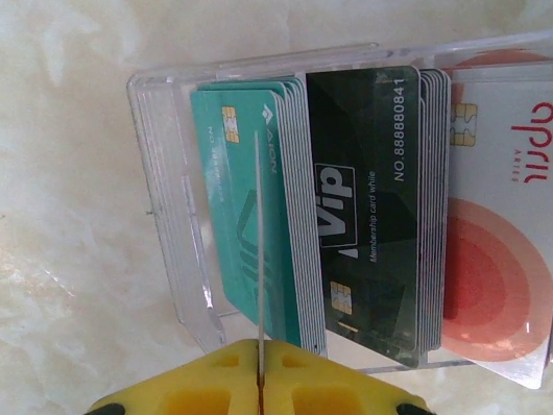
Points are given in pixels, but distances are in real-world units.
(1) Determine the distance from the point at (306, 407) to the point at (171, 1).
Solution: about 13.3cm
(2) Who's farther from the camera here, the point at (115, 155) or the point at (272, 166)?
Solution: the point at (115, 155)
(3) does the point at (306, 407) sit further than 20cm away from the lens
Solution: no
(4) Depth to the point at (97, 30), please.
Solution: about 13.8cm
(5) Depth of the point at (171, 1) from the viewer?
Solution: about 14.0cm
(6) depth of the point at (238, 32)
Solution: about 14.8cm
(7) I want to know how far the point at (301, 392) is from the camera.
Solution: about 7.0cm
